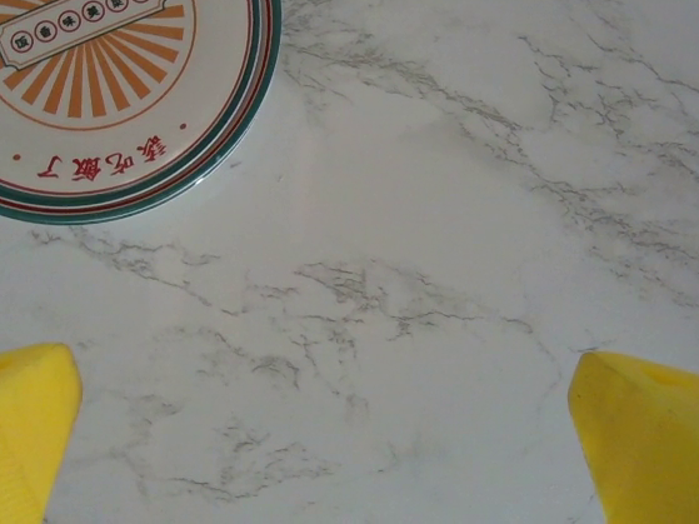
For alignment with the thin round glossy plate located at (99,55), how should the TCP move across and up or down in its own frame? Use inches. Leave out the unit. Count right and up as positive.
-4.5, 1.0
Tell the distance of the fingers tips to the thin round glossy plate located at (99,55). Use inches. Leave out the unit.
8.5
